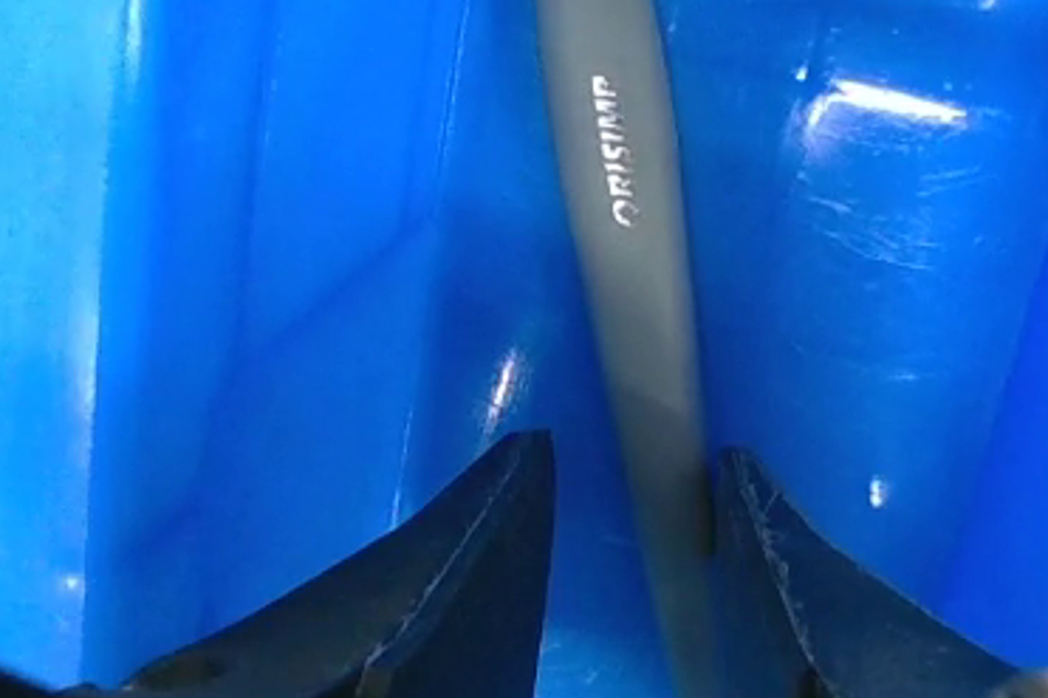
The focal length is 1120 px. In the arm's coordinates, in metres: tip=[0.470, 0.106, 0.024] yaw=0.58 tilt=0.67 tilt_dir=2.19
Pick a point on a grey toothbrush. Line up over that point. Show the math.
Grey toothbrush: at (622, 216)
Spot straight below the gripper: (629, 468)
Offset right in the image ≈ 0.000 m
Offset up in the image ≈ 0.035 m
Image right, in the arm's axes = (cos(yaw), sin(yaw)) = (cos(0.58), sin(0.58)) = (0.836, 0.548)
Image up, in the arm's axes = (-sin(yaw), cos(yaw)) = (-0.548, 0.836)
Move = offset right × image right + offset up × image up = 0.000 × (0.836, 0.548) + 0.035 × (-0.548, 0.836) = (-0.019, 0.029) m
Goal = tip + move = (0.470, 0.106) + (-0.019, 0.029) = (0.451, 0.135) m
Length of the move = √((-0.019)² + 0.029²) = 0.035 m
Lined up before the move (within 0.02 m)? 0.035 ≥ 0.02, so no
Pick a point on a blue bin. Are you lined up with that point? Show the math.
Blue bin: at (196, 74)
Spot straight below the gripper: (629, 468)
Offset right in the image ≈ -0.030 m
Offset up in the image ≈ 0.049 m
Image right, in the arm's axes = (cos(yaw), sin(yaw)) = (cos(0.58), sin(0.58)) = (0.836, 0.548)
Image up, in the arm's axes = (-sin(yaw), cos(yaw)) = (-0.548, 0.836)
Move = offset right × image right + offset up × image up = -0.030 × (0.836, 0.548) + 0.049 × (-0.548, 0.836) = (-0.052, 0.025) m
Goal = tip + move = (0.470, 0.106) + (-0.052, 0.025) = (0.418, 0.131) m
Length of the move = √((-0.052)² + 0.025²) = 0.058 m
Lined up (within 0.02 m)? 0.058 ≥ 0.02, so no
